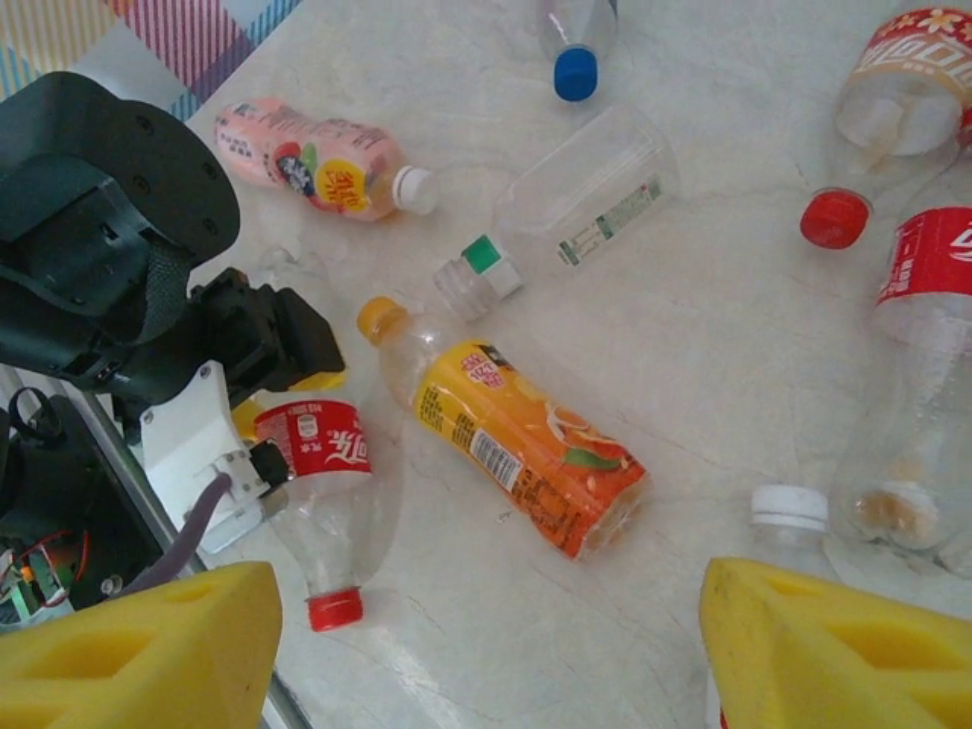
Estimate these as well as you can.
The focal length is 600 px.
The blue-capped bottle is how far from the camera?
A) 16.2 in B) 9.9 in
A)

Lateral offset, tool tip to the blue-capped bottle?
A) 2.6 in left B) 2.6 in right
B)

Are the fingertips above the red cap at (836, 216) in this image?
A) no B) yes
A)

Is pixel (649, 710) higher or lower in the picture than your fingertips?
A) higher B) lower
B)

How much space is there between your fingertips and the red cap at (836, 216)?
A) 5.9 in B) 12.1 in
B)

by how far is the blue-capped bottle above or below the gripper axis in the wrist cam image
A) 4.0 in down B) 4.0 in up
B)

